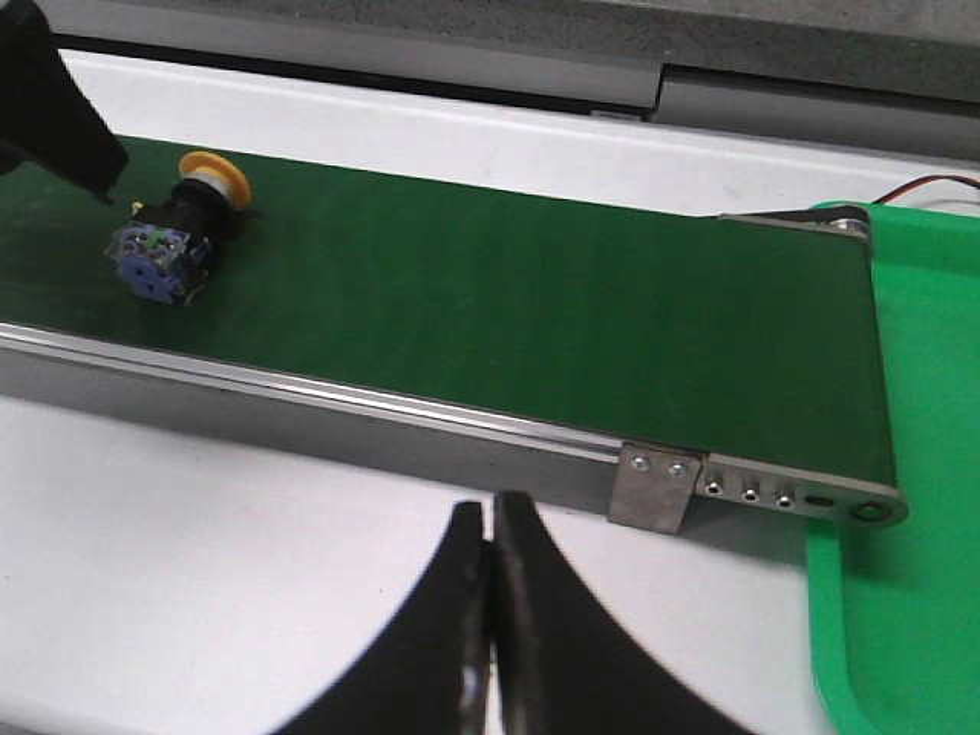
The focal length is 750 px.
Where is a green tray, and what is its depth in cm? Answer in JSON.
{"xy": [893, 590], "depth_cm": 34.1}
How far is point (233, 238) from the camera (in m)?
0.39
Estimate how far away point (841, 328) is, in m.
0.35
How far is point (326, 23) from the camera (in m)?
0.56
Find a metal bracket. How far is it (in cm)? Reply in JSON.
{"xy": [659, 475], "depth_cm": 32.2}
